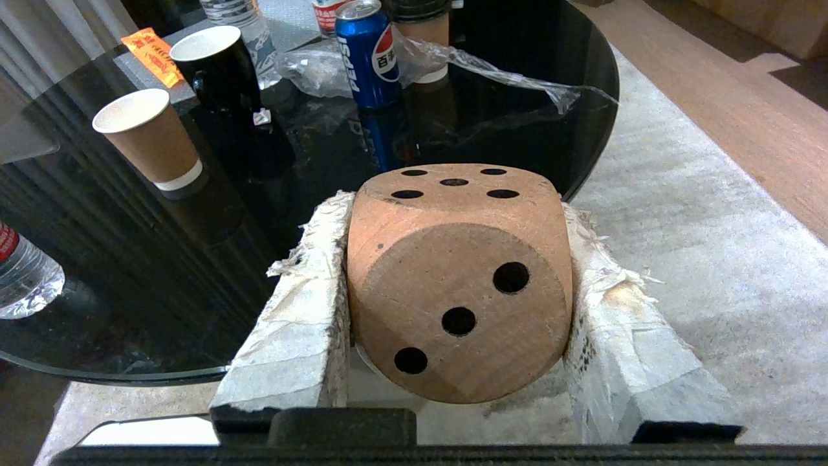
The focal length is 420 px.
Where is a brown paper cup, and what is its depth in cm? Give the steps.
Pixel: (147, 138)
Edges: (131, 162), (177, 113)
Apparent size = sqrt((177 - 131)^2 + (162 - 113)^2) = 67 px
Real size ≈ 7.4 cm
Distance from the camera = focal length * real size / apparent size = 420 * 7.4 / 67 = 46.4 cm
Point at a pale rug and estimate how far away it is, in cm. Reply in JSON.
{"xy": [686, 259], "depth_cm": 82.6}
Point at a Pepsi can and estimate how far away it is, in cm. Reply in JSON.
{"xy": [369, 57], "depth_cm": 49.5}
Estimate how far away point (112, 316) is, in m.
0.386
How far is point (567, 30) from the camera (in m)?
0.603
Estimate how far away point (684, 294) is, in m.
0.777
